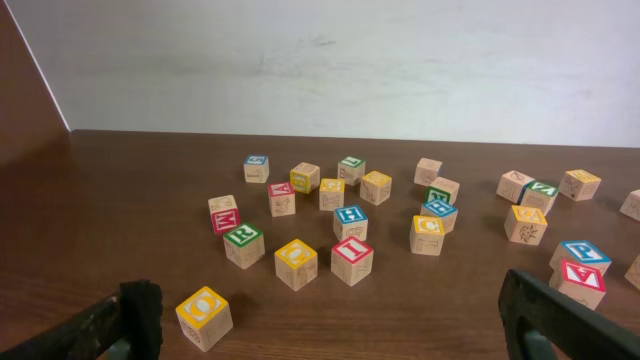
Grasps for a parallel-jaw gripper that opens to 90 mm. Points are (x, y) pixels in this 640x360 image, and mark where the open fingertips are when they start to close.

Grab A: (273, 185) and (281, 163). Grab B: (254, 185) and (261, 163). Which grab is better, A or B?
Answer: B

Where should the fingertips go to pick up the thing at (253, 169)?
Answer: [[236, 169], [278, 179]]

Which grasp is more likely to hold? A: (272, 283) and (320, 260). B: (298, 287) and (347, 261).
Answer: A

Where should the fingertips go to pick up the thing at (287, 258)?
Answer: [[270, 285], [321, 259]]

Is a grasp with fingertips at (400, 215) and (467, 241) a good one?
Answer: Yes

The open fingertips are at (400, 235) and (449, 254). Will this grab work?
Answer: Yes

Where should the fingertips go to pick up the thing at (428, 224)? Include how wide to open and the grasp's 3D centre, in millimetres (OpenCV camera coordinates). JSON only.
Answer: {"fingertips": [[407, 225], [450, 240]], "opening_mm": 50, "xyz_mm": [125, 60, 375]}

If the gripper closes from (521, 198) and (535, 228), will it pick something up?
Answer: No

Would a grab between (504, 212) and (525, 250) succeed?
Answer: Yes

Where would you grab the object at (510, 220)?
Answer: [[497, 226], [547, 234]]

